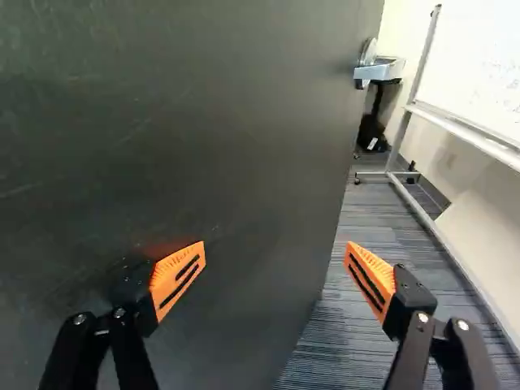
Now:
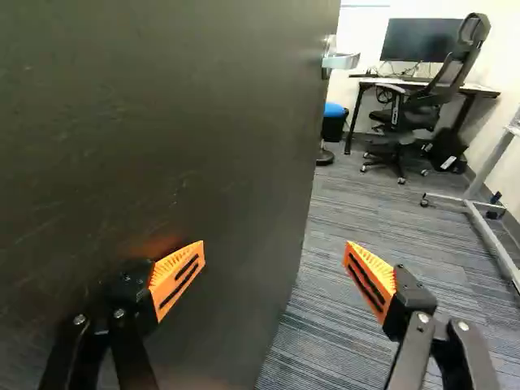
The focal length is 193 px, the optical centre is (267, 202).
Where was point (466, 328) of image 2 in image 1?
on the gripper
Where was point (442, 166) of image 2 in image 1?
[368, 147]
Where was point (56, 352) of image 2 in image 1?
on the gripper
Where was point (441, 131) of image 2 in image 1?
[364, 117]
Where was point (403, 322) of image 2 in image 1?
on the gripper
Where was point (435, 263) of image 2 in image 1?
[370, 229]
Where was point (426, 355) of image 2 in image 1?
on the gripper
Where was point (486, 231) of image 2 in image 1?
[405, 194]
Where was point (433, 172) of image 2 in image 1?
[362, 154]
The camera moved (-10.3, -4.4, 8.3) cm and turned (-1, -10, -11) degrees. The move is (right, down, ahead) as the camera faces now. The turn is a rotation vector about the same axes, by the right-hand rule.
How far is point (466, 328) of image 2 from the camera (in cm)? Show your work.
Match in image 1: it moves with the camera, so can't triangulate
Depth ≈ 9.4 cm
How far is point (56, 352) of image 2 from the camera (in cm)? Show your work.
Match in image 1: it moves with the camera, so can't triangulate
Depth ≈ 8.2 cm
